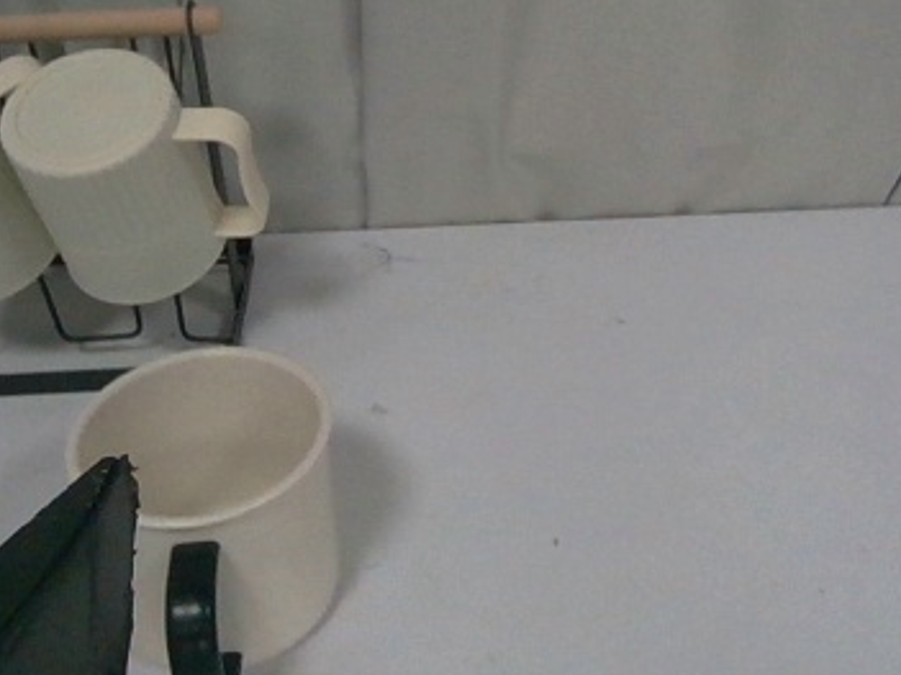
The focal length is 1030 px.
The lateral correction needed for the cup seen at [219, 427] is to the left.
For the fingertips to be even with the cup seen at [219, 427], the arm must advance 0.251 m.
